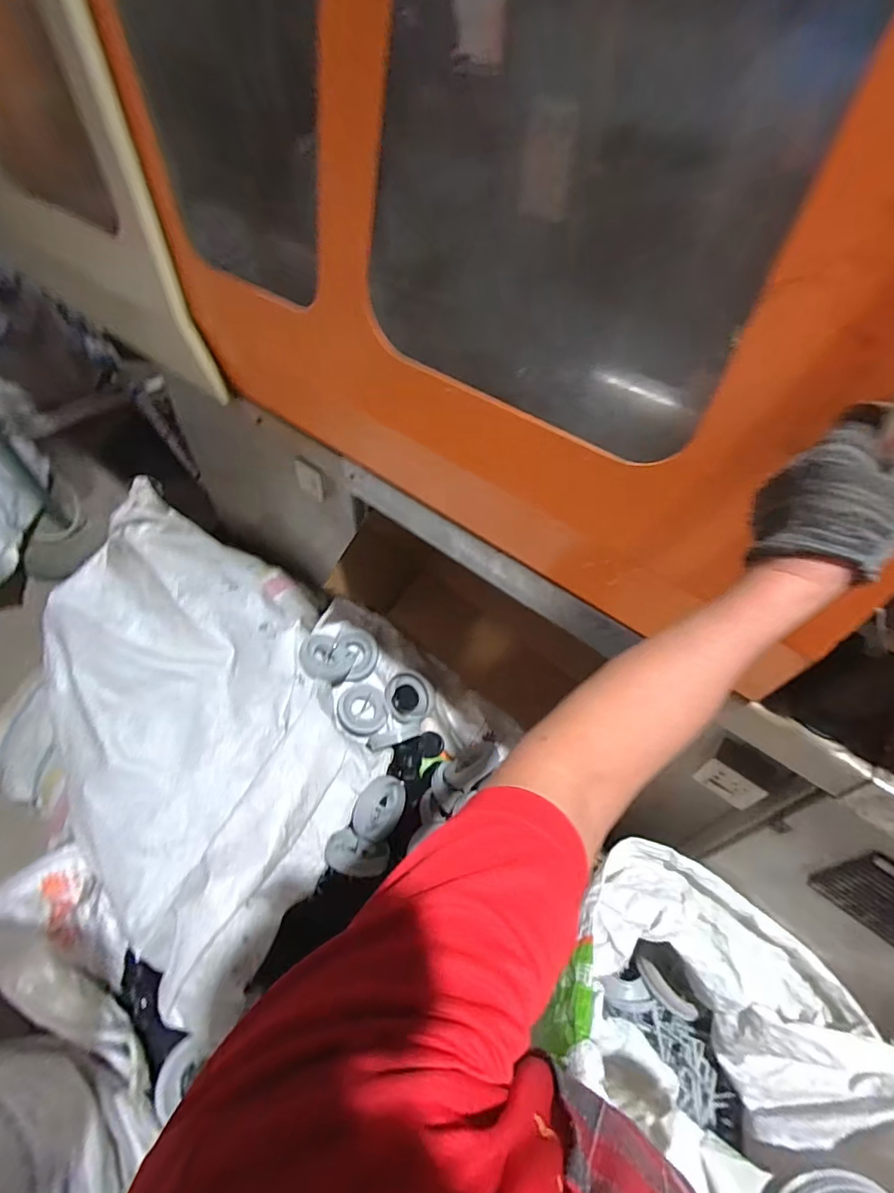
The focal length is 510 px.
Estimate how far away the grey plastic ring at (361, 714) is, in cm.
133.0
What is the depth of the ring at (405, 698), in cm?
131.7
